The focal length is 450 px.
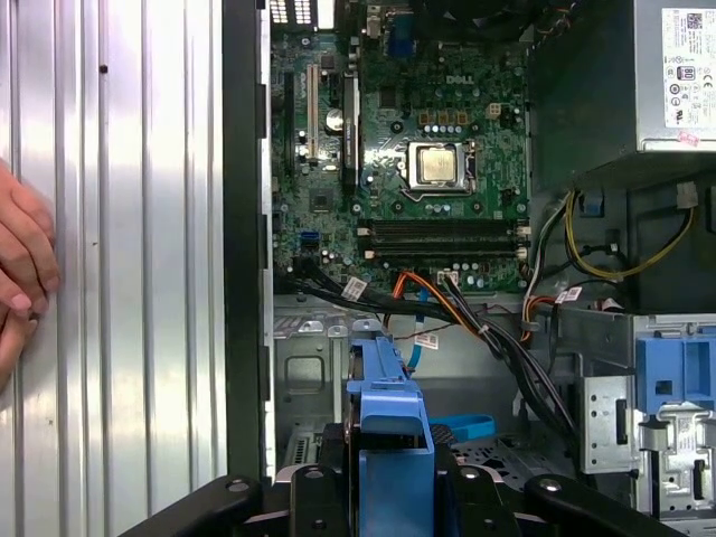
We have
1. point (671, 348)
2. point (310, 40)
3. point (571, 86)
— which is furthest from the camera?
point (310, 40)

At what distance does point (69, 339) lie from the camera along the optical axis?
0.415 meters

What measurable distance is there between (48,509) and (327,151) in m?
0.425

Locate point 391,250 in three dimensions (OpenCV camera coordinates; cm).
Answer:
(3.2, -2.3, 40.7)

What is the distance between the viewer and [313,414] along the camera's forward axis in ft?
1.397

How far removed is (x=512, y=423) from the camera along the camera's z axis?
44.1 centimetres

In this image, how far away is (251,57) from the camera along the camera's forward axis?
0.833ft

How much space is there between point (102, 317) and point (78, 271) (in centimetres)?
4.9

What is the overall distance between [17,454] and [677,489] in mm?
540

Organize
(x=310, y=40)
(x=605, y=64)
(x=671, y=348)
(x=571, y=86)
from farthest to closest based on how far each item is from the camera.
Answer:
(x=310, y=40) > (x=571, y=86) > (x=605, y=64) > (x=671, y=348)

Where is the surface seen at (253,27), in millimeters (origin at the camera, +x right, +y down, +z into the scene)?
(-59, -143, 254)

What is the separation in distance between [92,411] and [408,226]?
346 mm

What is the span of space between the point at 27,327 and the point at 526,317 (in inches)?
17.78

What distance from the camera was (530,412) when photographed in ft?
1.241

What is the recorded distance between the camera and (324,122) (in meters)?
0.409

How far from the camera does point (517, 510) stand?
108 millimetres

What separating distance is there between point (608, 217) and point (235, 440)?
0.403 metres

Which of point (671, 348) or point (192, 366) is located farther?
point (192, 366)

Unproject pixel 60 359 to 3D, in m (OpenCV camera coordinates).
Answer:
(-0.279, 0.080, 0.415)

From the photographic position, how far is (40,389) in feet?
1.354

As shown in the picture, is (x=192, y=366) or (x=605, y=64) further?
(x=192, y=366)

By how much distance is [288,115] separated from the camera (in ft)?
1.338

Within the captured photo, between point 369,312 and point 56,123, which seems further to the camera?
point 56,123
